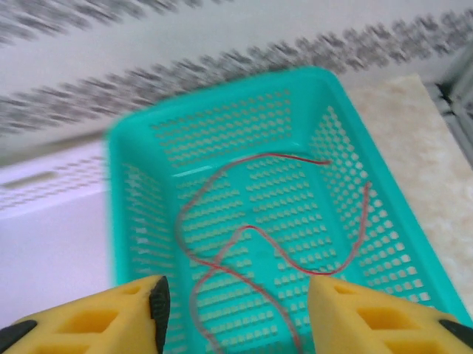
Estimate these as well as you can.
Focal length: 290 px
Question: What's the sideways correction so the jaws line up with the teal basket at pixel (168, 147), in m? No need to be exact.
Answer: 0.08 metres to the left

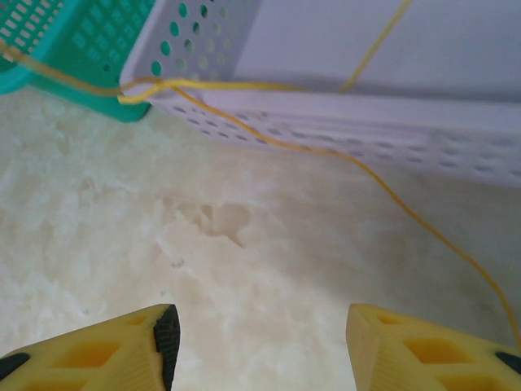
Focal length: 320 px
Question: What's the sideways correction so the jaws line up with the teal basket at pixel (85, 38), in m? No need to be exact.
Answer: 0.11 metres to the left

